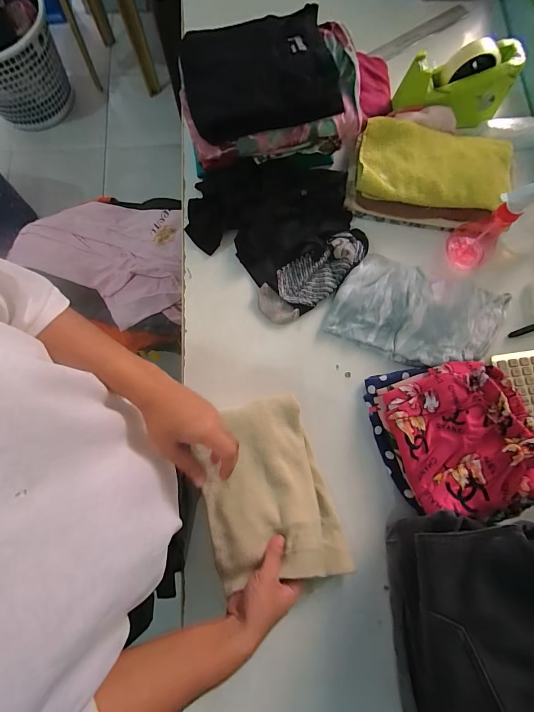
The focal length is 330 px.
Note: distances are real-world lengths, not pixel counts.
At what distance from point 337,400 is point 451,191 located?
0.40m

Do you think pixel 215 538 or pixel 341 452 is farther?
pixel 341 452

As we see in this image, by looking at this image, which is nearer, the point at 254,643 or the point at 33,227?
the point at 254,643

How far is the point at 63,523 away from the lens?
207mm

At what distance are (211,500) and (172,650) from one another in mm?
148

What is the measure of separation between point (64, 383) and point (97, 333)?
9.7 centimetres

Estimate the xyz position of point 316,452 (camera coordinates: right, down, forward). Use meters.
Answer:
(0.077, 0.150, 0.518)

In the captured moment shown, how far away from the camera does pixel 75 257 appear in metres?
0.82

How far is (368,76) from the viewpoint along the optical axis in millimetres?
627

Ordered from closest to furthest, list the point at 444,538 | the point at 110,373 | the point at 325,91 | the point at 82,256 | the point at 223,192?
the point at 110,373 < the point at 444,538 < the point at 325,91 < the point at 223,192 < the point at 82,256

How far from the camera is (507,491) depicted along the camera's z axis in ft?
1.38

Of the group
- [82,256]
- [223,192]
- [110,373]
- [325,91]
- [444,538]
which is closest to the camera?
[110,373]

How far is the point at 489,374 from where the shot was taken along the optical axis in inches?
18.32

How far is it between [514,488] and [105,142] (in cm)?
178.0

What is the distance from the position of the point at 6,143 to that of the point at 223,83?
5.013ft

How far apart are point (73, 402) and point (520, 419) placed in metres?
0.51

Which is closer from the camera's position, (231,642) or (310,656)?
(231,642)

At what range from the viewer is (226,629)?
34.3 centimetres

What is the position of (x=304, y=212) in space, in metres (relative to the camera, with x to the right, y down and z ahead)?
(0.063, -0.245, 0.568)

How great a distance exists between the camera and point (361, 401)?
53.1 cm

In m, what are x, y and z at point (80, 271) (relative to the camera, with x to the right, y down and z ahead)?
(-0.458, -0.208, 0.818)

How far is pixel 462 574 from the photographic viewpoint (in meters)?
0.35

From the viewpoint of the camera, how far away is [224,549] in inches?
15.84
